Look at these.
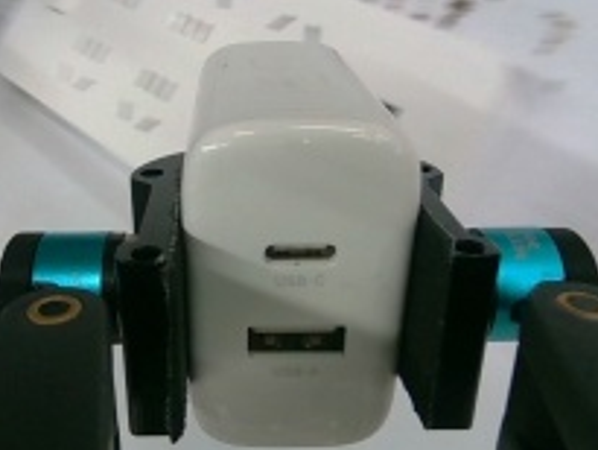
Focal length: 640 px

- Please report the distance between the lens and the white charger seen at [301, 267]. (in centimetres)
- approximately 9.0 centimetres
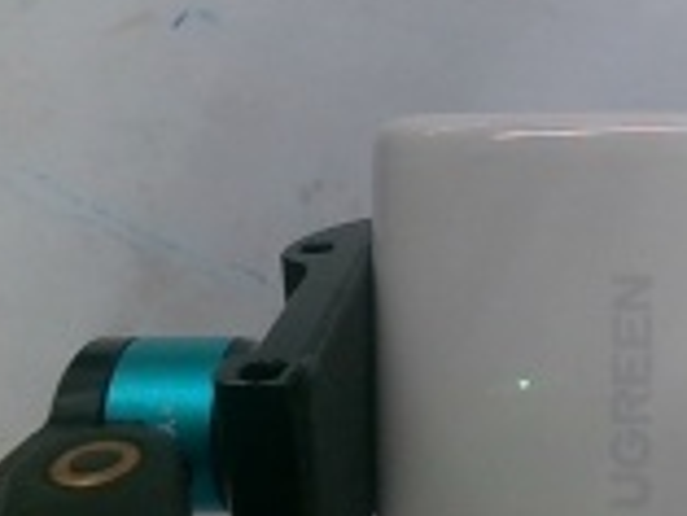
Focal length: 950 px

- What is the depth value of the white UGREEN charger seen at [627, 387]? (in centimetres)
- approximately 8.2 centimetres
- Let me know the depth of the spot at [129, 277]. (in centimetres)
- approximately 16.3 centimetres
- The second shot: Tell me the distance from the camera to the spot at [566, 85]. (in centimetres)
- approximately 14.6 centimetres
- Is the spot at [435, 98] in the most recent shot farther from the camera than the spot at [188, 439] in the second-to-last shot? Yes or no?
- no
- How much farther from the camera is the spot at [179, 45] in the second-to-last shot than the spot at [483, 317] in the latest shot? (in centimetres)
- 14.5 centimetres
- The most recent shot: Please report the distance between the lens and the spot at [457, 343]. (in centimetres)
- approximately 8.7 centimetres
